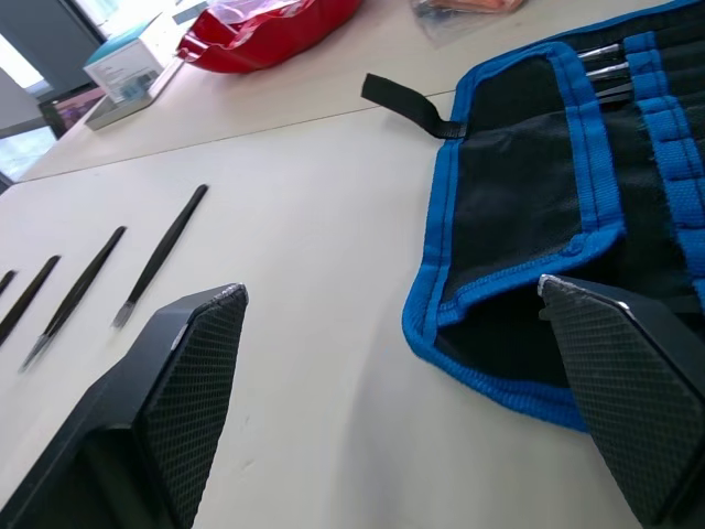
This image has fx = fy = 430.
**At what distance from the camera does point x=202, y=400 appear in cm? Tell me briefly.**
7.4 cm from the camera.

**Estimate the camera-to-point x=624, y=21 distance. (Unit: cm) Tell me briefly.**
17.8 cm or so.

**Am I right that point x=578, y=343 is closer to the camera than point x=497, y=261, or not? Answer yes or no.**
yes

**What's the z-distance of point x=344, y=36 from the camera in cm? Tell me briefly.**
33.9 cm.

